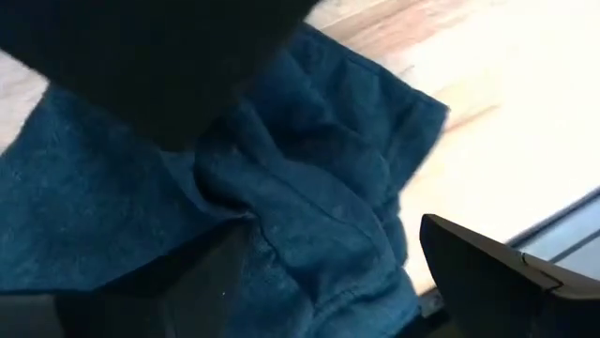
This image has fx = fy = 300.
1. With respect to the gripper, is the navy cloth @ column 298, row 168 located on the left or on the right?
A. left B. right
A
